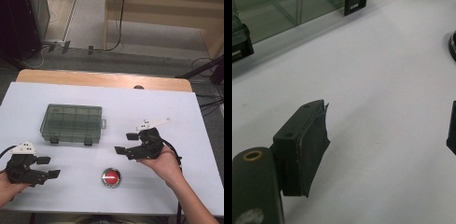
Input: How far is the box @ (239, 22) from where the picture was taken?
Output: It's roughly 0.124 meters from the lens.
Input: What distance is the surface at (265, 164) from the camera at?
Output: Estimated at 0.065 meters.
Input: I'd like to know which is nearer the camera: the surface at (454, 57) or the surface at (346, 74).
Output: The surface at (346, 74), by the look of it.
